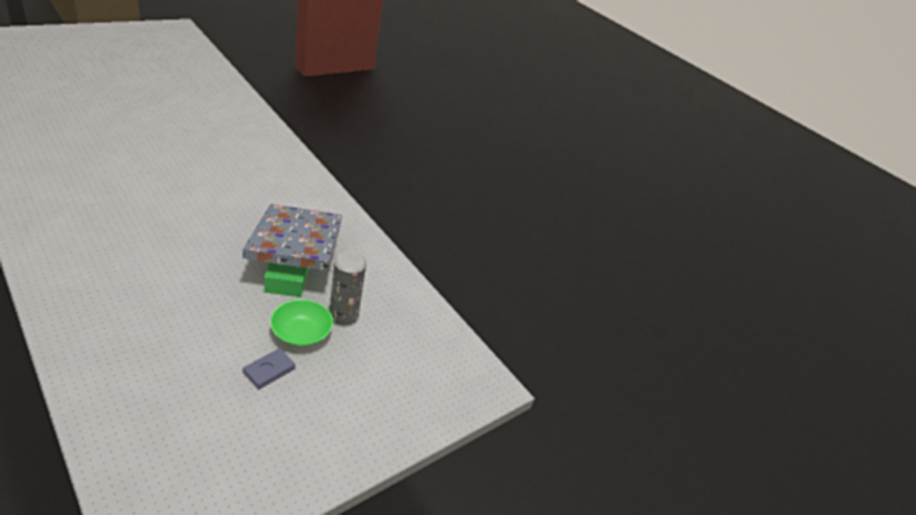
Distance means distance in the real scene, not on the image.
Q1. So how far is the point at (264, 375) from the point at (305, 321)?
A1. 141 mm

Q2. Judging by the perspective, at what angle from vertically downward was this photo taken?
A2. 51 degrees

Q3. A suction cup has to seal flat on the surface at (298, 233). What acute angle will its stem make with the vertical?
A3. 16 degrees

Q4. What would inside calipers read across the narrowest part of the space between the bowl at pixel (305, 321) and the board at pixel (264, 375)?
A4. 12 mm

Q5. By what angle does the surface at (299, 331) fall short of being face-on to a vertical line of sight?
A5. 0 degrees

